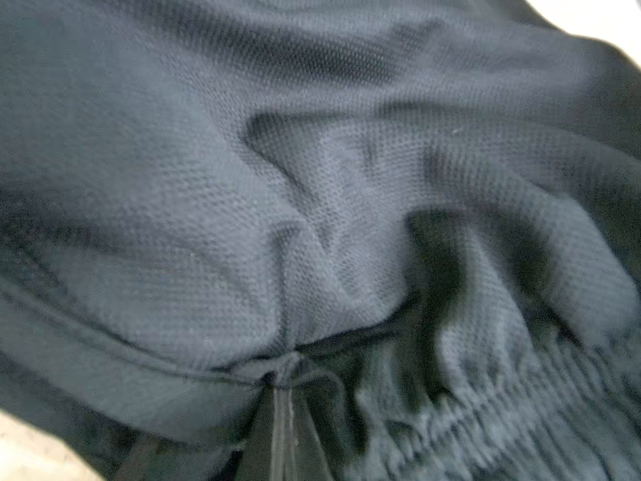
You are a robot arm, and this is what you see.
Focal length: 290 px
Is the point at x=261, y=10 further away from the camera than the point at x=305, y=395? -> No.
Tell me the distance from the camera to the point at x=295, y=299. Answer in millimeters. Use a full sentence. -> The camera is separated from the point at x=295, y=299 by 87 mm.
How much distance separates the camera from the point at x=273, y=91? Answer in millimeters. Use a full sentence. -> The point at x=273, y=91 sits 77 mm from the camera.
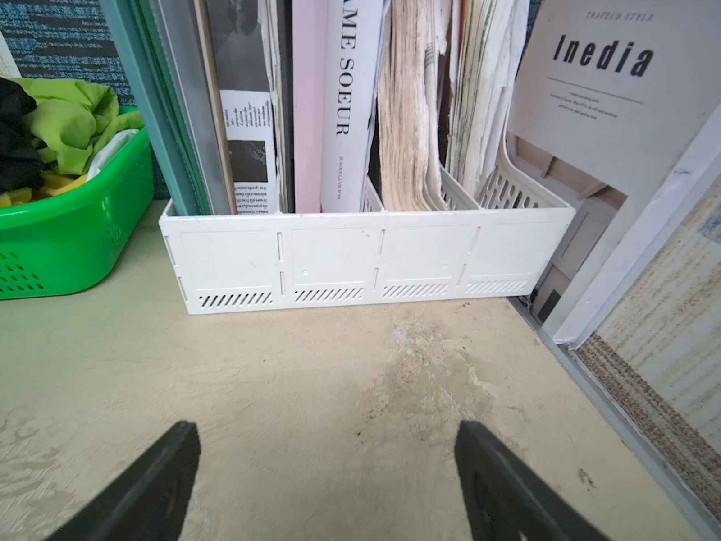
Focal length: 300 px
Is the point at x=17, y=455 further away from the camera than the point at x=534, y=176? -> No.
Tell me the distance from the camera to the point at x=461, y=113. Answer in millimeters. Use a full sentence. -> The camera is separated from the point at x=461, y=113 by 282 mm.
How much distance separates the camera from the point at x=613, y=493? Answer in millimeters. Use a full sentence. -> The point at x=613, y=493 sits 200 mm from the camera.
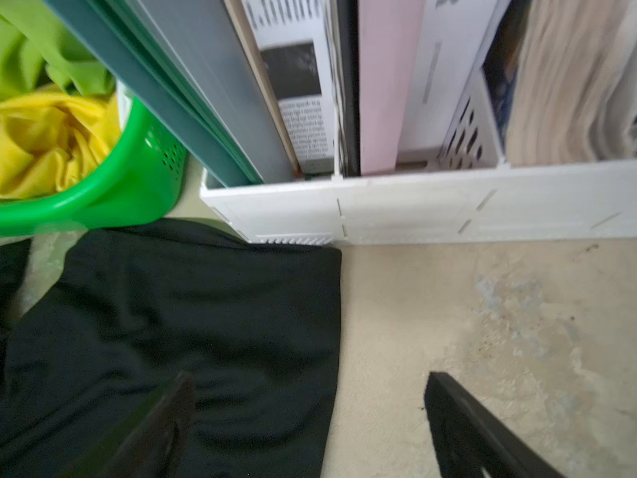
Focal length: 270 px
Is the point at x=470, y=150 further away from the camera than the point at x=183, y=355? -> No.
Tell me the distance from the camera to the point at x=573, y=97. Answer in millimeters. Use a full sentence. -> The camera is separated from the point at x=573, y=97 by 118 mm.
How much distance separates the camera from the point at x=507, y=171? Answer in millimeters. Use a full sentence. -> The point at x=507, y=171 sits 132 mm from the camera.
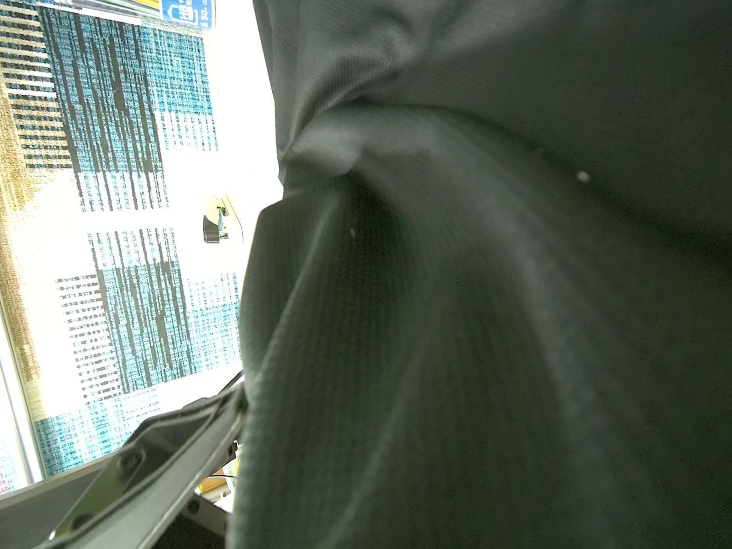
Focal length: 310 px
Tell me the distance from the camera to the point at x=60, y=223. Answer in millimeters. Use a full sentence. -> The camera is separated from the point at x=60, y=223 by 557 mm.
How much distance separates the camera from the point at x=64, y=331? Answer in millimeters. Use a full sentence. -> The point at x=64, y=331 sits 582 mm from the camera.
